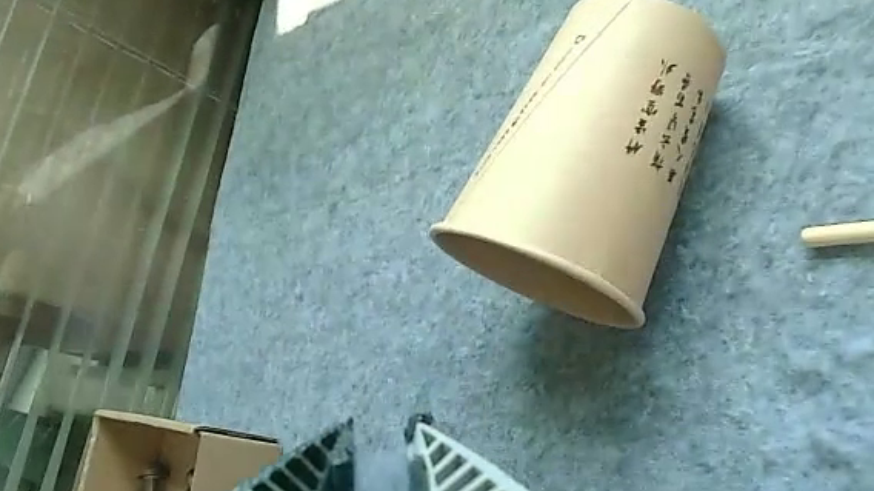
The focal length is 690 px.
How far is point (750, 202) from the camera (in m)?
0.217
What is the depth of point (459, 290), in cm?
30.5
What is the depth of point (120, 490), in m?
0.475
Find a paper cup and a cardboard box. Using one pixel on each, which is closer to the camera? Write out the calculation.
Paper cup: at (563, 210), depth: about 19.7 cm
Cardboard box: at (126, 444), depth: about 47.6 cm
Depths: 19.7 < 47.6
Closer to the camera: paper cup
